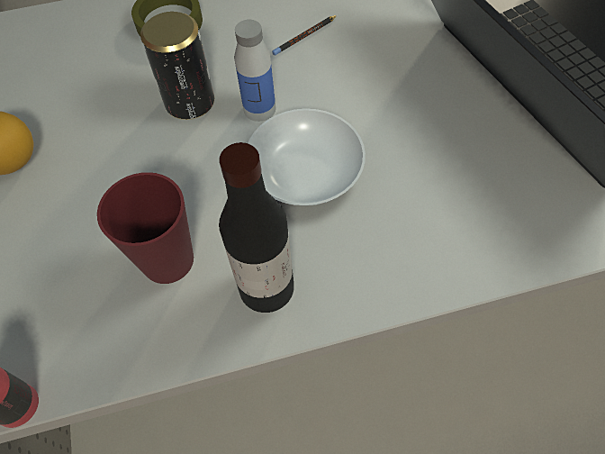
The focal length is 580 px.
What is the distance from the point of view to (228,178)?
0.434 metres

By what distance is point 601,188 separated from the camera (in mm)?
680

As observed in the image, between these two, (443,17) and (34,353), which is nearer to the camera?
(34,353)

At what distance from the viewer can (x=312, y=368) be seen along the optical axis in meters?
1.342

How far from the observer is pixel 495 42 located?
630 millimetres

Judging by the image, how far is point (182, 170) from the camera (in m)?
0.714

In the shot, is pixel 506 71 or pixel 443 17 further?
pixel 443 17

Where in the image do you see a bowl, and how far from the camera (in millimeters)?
(308, 156), 714 millimeters

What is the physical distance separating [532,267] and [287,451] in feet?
2.667

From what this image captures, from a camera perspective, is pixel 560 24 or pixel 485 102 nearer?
pixel 485 102

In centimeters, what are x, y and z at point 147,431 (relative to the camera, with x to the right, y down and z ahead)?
(-34.2, 45.1, 128.5)

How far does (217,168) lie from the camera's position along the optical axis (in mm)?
714

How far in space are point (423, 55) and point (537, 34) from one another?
158mm

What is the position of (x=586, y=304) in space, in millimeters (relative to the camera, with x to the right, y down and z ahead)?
(690, 189, 1397)

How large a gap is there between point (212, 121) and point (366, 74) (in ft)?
0.712

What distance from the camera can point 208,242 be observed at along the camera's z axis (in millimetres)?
662

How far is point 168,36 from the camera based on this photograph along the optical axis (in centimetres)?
65.8

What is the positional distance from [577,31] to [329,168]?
16.22 inches

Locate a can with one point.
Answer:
(178, 64)
